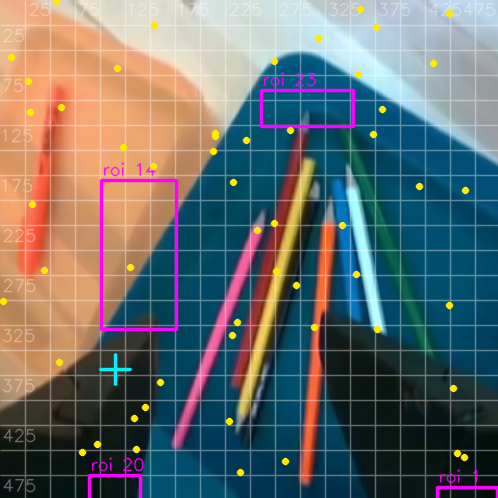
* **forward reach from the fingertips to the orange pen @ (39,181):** 0.222 m
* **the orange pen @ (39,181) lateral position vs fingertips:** left 0.122 m
